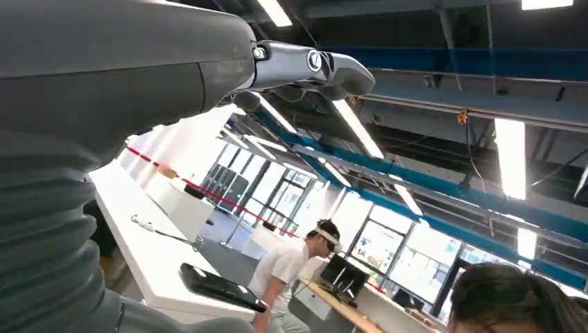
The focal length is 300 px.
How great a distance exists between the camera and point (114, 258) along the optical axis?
70.3cm
